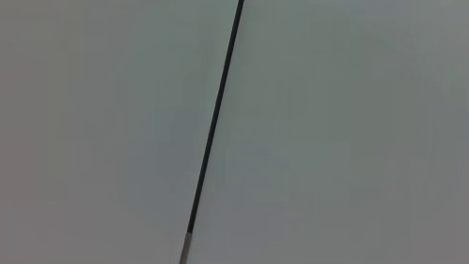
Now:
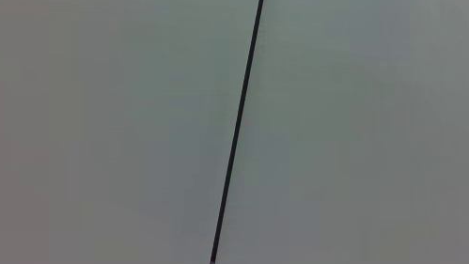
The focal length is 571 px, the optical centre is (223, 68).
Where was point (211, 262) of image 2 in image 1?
[188, 234]
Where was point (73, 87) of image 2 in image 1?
[29, 26]
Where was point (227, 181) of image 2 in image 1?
[208, 142]
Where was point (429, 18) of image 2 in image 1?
out of view
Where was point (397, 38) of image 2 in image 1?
out of view
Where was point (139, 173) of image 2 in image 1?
[105, 129]
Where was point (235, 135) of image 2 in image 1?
[218, 90]
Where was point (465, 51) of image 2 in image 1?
out of view
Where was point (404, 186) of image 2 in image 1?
[410, 153]
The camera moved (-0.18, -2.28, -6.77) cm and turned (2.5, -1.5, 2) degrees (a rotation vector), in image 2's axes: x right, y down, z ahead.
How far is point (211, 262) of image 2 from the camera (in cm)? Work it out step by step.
Same point in image 1: (188, 234)
Lens distortion: small
With the camera's turn undone = (188, 234) rotated by (-2.5, 1.5, -2) degrees = (209, 262)
Shift in x = 209 - 211 = -2 px, too small to triangulate
Estimated depth ~ 46.2 cm
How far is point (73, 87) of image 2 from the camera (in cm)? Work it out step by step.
Same point in image 1: (29, 26)
Lens distortion: small
With the camera's turn undone = (29, 26) rotated by (-2.5, 1.5, -2) degrees = (45, 58)
Shift in y = 58 - 87 = -29 px
Pixels from centre = 58 - 68 = -10 px
Depth = (focal length * move down - pixels from centre * move ahead) / shift = (571 * (-2.28) - (-10) * (-6.77)) / (-29) = (-1301.88 - 67.7) / (-29) = -1369.58 / (-29) = 47.2 cm
